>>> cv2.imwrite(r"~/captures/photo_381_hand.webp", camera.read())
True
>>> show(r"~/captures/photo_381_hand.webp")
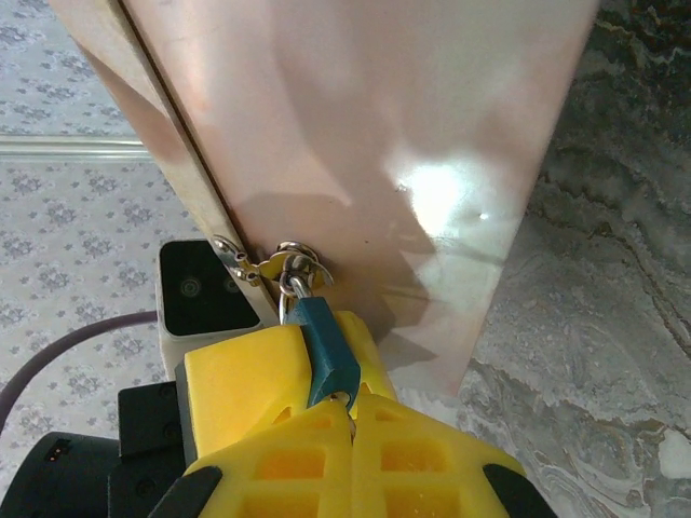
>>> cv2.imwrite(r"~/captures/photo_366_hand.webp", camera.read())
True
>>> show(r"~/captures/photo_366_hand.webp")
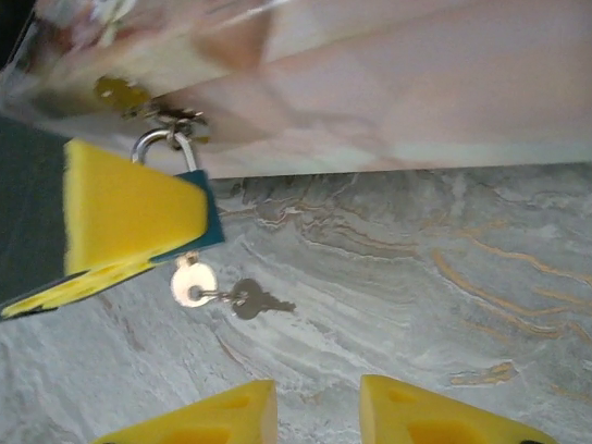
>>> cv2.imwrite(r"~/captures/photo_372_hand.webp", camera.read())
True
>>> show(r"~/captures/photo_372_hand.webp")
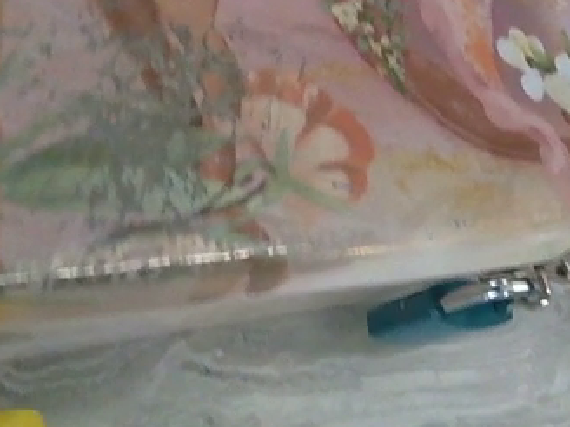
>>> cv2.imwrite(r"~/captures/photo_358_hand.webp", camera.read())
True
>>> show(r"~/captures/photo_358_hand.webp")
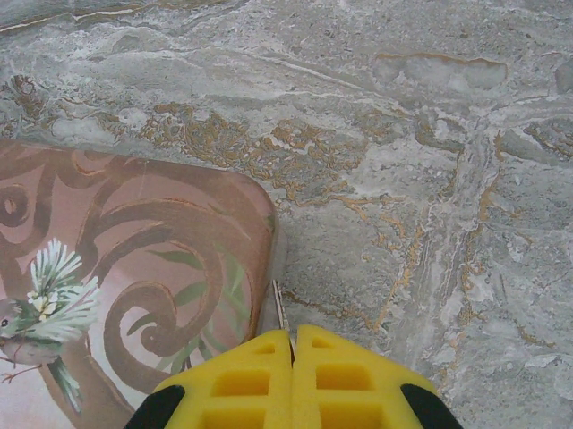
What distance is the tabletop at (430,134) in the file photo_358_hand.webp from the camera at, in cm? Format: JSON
{"estimate_cm": 18.1}

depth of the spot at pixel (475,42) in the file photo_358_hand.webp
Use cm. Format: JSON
{"estimate_cm": 18.7}

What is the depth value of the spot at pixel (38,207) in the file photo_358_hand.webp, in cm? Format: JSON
{"estimate_cm": 12.3}

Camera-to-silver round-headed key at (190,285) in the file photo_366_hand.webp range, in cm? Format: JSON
{"estimate_cm": 13.6}

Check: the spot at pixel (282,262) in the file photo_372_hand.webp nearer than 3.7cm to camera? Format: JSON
{"estimate": false}

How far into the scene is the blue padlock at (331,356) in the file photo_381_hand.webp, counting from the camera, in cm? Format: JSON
{"estimate_cm": 9.6}

